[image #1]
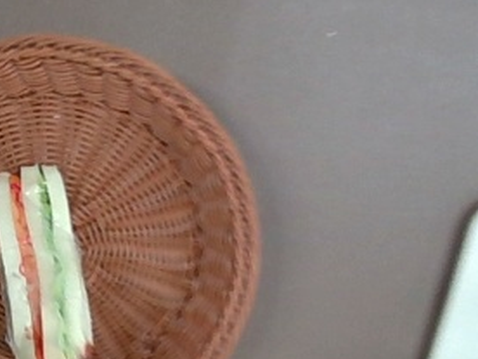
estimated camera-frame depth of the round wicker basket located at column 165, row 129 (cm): 47.7
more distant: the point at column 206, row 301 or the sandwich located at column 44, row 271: point at column 206, row 301
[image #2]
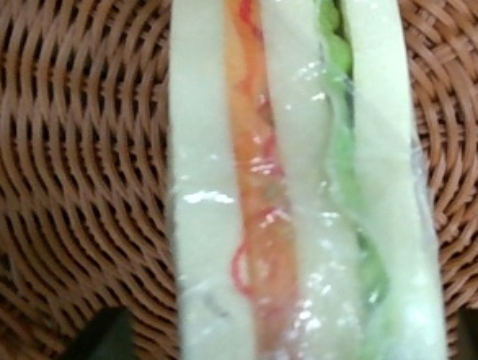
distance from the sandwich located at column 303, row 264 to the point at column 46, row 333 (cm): 12.2
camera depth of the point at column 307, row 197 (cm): 12.0
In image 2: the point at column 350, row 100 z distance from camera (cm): 12.5
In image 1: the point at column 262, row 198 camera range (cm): 52.1
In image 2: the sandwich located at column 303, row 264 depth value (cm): 11.8
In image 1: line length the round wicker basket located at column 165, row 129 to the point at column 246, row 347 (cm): 18.7
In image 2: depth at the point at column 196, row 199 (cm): 12.2
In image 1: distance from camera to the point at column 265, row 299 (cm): 53.0
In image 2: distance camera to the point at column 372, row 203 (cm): 12.0
